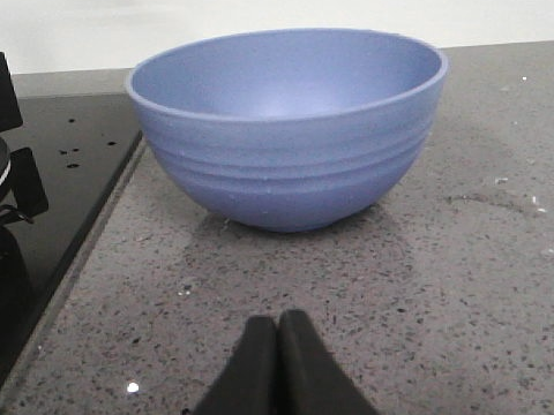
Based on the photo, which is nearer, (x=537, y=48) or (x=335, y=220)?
(x=335, y=220)

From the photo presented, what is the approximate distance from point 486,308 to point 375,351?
5.0cm

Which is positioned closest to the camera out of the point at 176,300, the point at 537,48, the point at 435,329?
the point at 435,329

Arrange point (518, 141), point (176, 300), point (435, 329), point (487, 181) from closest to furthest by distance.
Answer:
point (435, 329)
point (176, 300)
point (487, 181)
point (518, 141)

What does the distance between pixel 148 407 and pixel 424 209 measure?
167mm

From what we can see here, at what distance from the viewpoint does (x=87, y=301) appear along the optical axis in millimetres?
240

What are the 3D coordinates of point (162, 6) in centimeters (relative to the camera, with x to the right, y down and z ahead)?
(-11.0, -19.3, 54.3)

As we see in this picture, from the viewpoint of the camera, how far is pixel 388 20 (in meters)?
0.558

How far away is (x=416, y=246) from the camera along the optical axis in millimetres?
260

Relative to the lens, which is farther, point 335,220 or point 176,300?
point 335,220

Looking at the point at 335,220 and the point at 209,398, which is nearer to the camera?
the point at 209,398

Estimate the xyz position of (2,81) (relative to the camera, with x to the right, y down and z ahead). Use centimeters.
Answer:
(-17.4, -8.0, 36.3)

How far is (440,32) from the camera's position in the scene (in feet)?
1.857

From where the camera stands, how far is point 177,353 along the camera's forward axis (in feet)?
0.688

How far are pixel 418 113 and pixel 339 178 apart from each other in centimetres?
4.1

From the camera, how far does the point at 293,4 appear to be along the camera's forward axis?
1.794ft

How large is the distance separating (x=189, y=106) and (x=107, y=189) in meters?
0.066

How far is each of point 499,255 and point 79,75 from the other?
445 millimetres

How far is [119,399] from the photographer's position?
192 mm

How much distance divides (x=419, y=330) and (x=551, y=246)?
0.283ft

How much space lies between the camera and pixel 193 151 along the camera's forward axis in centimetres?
22.7

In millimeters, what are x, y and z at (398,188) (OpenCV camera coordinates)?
(67, -10, 309)

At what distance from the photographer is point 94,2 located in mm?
539
